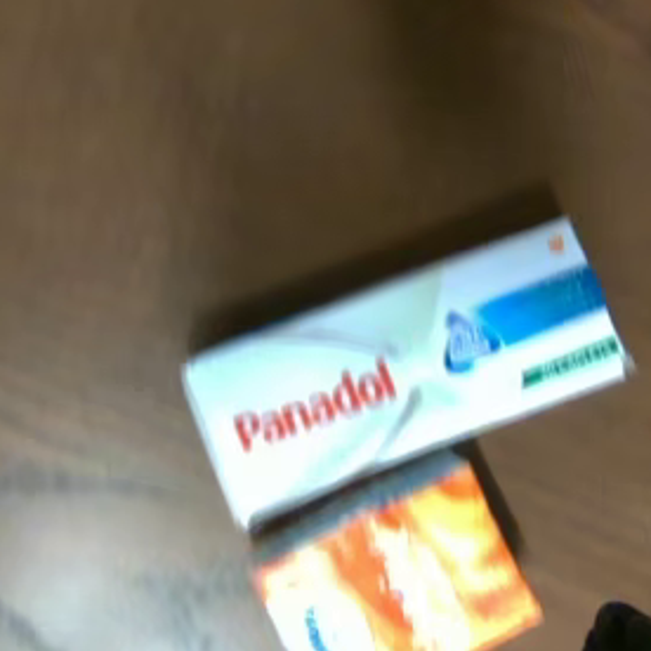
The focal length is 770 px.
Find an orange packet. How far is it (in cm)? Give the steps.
Position in the image: (395, 593)
Endpoints: (283, 641), (499, 533)
Apparent span = √((499 - 283)² + (641 - 533)²) = 241 px
True span ≈ 6.9 cm
Depth = focal length · true span / apparent span = 770 · 6.9 / 241 = 22.0 cm
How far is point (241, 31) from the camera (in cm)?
24.2
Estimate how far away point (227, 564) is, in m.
0.247
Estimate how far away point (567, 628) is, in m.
0.252
